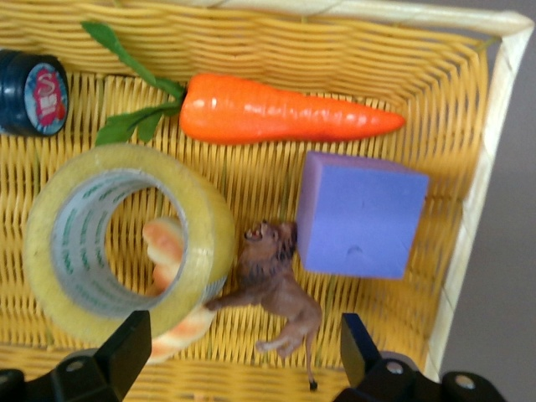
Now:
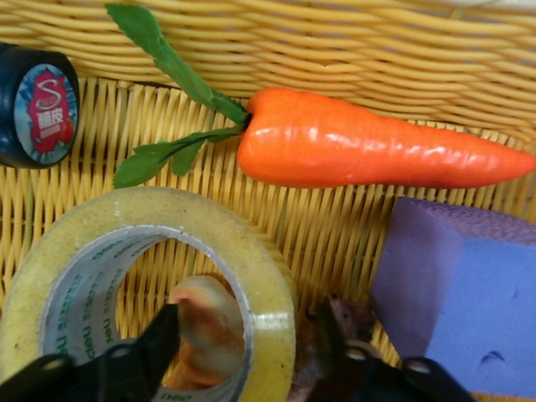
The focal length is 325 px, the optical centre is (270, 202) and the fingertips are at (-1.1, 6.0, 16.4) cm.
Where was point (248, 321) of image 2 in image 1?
[184, 226]
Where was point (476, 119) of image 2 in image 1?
[358, 90]
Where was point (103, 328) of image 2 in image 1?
[95, 254]
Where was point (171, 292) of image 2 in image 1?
[143, 228]
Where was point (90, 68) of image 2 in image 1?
[74, 65]
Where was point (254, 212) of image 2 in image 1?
[203, 167]
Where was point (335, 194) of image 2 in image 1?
[261, 151]
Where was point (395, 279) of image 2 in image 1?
[302, 208]
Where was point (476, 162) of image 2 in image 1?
[349, 120]
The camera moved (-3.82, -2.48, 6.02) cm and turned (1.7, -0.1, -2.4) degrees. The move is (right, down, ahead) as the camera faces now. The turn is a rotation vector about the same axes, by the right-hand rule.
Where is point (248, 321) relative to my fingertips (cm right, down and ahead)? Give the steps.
Match in image 1: (184, 226)
Lens distortion: small
Without the rotation = (184, 226) rotated by (-1.7, 0.1, 2.4) degrees = (183, 232)
Parallax in y = 232 - 321 = -89 px
Pixels from centre = 232 - 202 = 30 px
Depth = (focal length · move down - pixels from centre · move ahead) / parallax = (325 · (-2.48) - 30 · 6.02) / (-89) = (-806 - 180.6) / (-89) = -986.6 / (-89) = 11.1 cm
Right of the camera = (x - centre x) · depth / focal length = (248 - 270) · 11.1 / 325 = -0.8 cm
Down from the camera = (y - centre y) · depth / focal length = (321 - 202) · 11.1 / 325 = 4.1 cm
From the fingertips = (right, down, depth) - fingertips = (-0.8, 4.1, 11.1) - (-1.1, 6.0, 16.4) = (0.3, -1.9, -5.3) cm
Is that point where the fingertips would close? no
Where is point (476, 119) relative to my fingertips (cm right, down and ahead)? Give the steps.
Match in image 1: (358, 90)
Lens distortion: small
Without the rotation = (358, 90) rotated by (-1.7, 0.1, 2.4) degrees = (362, 104)
Parallax in x = 362 - 476 = -114 px
Pixels from centre = 362 - 270 = 92 px
Depth = (focal length · move right - pixels from centre · move ahead) / parallax = (325 · (-3.82) - 92 · 6.02) / (-114) = (-1241.5 - 553.84) / (-114) = -1795.34 / (-114) = 15.7 cm
Right of the camera ≈ 10.1 cm
Down from the camera ≈ -4.1 cm
From the fingertips = (right, down, depth) - fingertips = (10.1, -4.1, 15.7) - (-1.1, 6.0, 16.4) = (11.2, -10.1, -0.7) cm
Is that point where the fingertips would close? no
